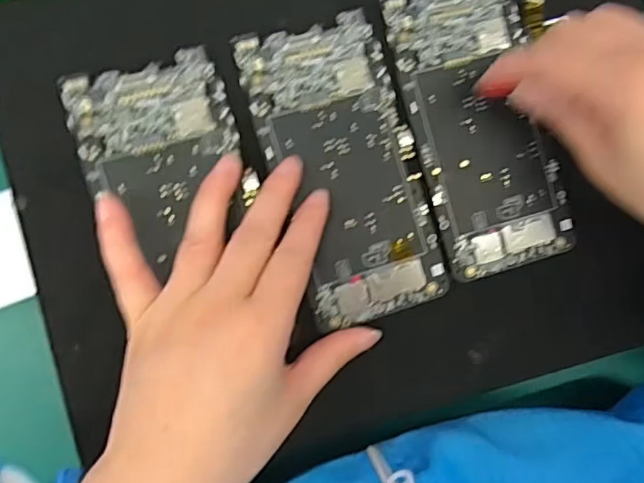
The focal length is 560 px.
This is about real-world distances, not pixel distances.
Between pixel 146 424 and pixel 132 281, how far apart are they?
61 mm

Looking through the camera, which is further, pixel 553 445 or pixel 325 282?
pixel 325 282

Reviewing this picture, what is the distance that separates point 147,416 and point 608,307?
0.254 m

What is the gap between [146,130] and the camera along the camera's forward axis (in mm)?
294

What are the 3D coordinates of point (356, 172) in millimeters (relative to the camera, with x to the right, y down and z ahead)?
(19, -37, 295)

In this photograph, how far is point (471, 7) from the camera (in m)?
0.288

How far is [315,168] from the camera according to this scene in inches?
11.61

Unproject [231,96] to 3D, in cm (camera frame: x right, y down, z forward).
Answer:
(-4.4, -7.4, 29.4)

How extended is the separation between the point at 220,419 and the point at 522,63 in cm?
19.9

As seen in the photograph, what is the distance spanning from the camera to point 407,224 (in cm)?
29.6

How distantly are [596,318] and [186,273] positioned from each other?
235 millimetres

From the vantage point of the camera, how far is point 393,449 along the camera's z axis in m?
0.263

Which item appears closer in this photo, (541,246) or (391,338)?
(541,246)

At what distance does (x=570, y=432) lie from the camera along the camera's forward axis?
9.66 inches

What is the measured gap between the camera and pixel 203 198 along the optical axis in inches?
10.80

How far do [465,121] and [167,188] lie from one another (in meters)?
0.157

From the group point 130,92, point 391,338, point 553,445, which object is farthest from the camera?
point 391,338

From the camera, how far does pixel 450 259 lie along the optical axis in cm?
29.6

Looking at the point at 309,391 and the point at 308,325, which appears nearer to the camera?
the point at 309,391

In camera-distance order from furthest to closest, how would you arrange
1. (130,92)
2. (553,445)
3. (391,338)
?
1. (391,338)
2. (130,92)
3. (553,445)

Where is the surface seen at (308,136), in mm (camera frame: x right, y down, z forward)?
(-6, -55, 294)

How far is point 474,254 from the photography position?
0.965ft
